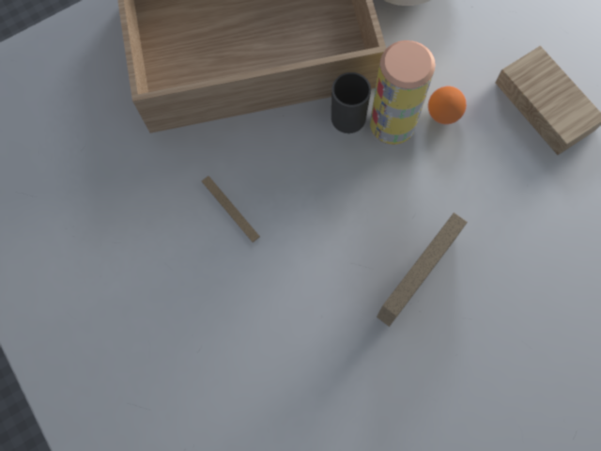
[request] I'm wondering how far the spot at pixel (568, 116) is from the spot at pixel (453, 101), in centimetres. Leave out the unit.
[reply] 13.0
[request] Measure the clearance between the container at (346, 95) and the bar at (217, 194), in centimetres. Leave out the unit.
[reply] 14.9
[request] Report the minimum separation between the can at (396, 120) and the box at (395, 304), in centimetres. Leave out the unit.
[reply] 11.1
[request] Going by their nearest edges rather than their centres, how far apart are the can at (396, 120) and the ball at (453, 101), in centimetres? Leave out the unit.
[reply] 1.4
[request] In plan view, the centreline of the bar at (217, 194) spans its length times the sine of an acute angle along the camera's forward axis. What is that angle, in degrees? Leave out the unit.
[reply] 50
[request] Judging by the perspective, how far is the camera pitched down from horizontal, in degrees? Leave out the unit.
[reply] 72
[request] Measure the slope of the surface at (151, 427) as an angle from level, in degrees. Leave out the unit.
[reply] 0
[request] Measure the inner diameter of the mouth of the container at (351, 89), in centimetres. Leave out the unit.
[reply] 3.8
